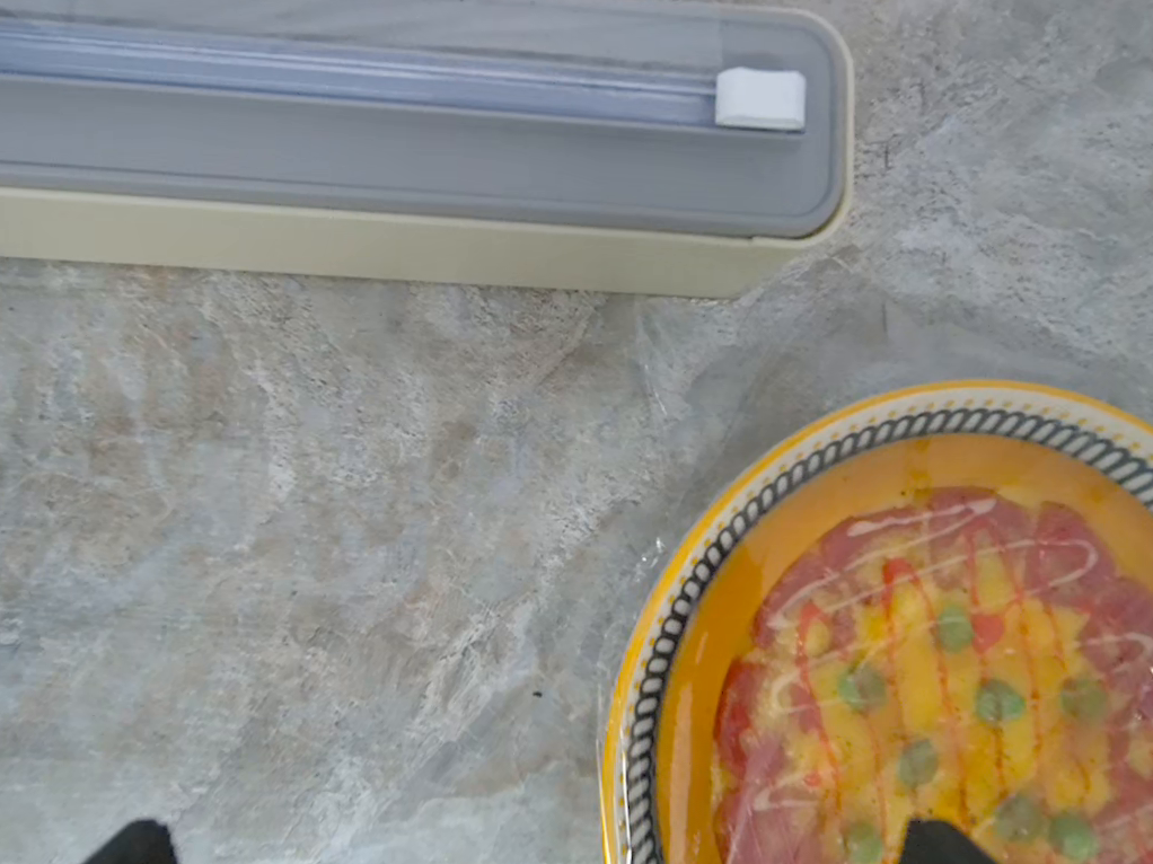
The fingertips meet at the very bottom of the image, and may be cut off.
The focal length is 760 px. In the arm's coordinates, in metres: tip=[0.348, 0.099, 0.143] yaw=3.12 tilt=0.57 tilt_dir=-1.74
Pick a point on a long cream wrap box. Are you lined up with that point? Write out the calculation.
Long cream wrap box: at (175, 141)
Where the gripper would land: (517, 658)
Gap right in the picture ≈ -0.080 m
Gap up in the picture ≈ 0.117 m
Picture right, in the arm's axes = (cos(yaw), sin(yaw)) = (cos(3.12), sin(3.12)) = (-1.000, 0.022)
Picture up, in the arm's axes = (-sin(yaw), cos(yaw)) = (-0.022, -1.000)
Move = gap right · picture right + gap up · picture up = -0.080 · (-1.000, 0.022) + 0.117 · (-0.022, -1.000) = (0.077, -0.119) m
New position = tip + move = (0.348, 0.099) + (0.077, -0.119) = (0.425, -0.020) m
Distance to move = √(0.077² + (-0.119)²) = 0.142 m
Lined up (within 0.02 m)? 0.142 ≥ 0.02, so no
